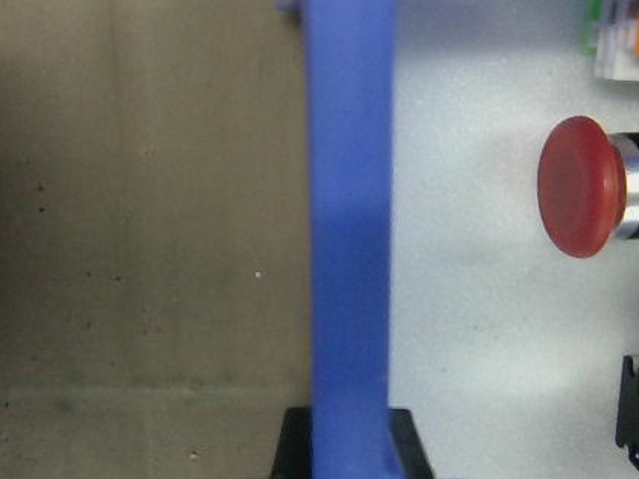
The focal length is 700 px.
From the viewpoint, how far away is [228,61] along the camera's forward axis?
227mm

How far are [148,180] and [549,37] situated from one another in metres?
0.139

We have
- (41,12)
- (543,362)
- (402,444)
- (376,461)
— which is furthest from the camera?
(543,362)

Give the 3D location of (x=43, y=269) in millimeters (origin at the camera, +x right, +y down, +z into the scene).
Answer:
(-97, 11, 244)

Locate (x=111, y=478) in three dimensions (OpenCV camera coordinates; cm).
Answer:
(-7.9, 9.0, 27.0)

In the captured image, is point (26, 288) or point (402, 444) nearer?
point (402, 444)

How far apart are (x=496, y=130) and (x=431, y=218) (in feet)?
0.116

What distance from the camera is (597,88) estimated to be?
0.740 ft

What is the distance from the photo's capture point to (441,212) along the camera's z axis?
0.234 meters

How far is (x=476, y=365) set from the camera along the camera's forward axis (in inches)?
9.85

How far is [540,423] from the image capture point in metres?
0.258

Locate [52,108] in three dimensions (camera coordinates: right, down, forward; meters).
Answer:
(-0.088, -0.043, 0.228)

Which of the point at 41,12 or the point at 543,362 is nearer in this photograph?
the point at 41,12

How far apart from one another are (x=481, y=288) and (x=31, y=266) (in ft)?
0.511

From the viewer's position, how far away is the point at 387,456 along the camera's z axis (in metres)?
0.107

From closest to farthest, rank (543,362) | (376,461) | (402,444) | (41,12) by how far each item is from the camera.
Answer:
(376,461) < (402,444) < (41,12) < (543,362)

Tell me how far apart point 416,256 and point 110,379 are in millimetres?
119

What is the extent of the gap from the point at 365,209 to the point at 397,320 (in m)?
0.154

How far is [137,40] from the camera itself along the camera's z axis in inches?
8.80

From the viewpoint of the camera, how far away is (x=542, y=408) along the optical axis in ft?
0.840

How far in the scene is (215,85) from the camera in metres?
0.229

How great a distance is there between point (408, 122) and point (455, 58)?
0.025 metres
